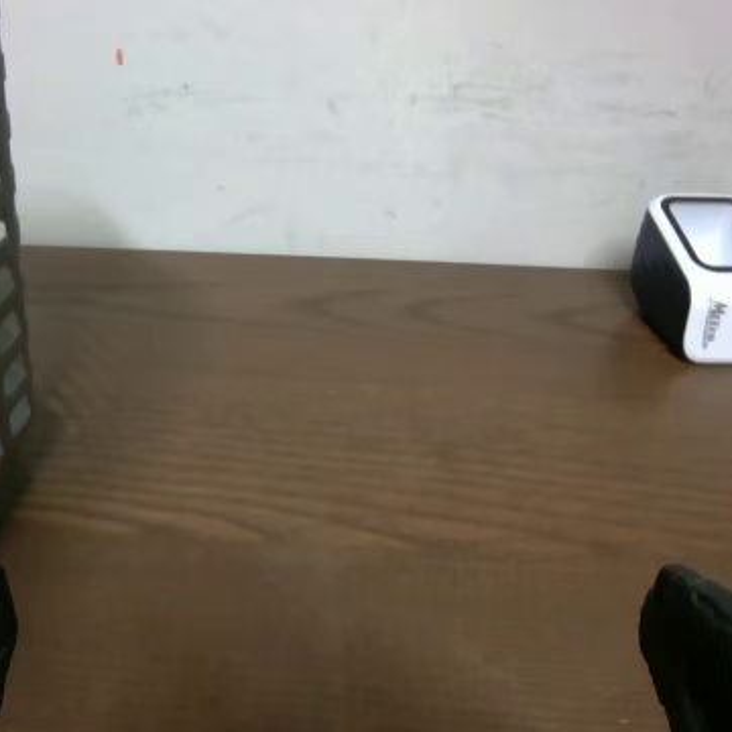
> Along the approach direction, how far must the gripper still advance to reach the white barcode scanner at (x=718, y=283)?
roughly 351 millimetres
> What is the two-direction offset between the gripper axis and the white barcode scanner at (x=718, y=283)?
right by 262 millimetres and down by 71 millimetres
